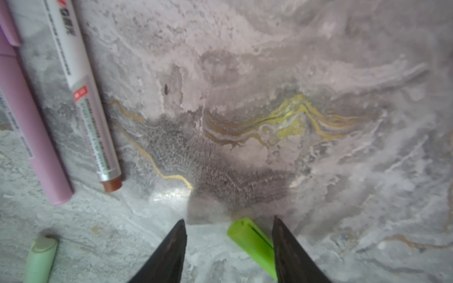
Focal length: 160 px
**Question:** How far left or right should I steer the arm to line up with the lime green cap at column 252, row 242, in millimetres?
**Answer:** 15 millimetres right

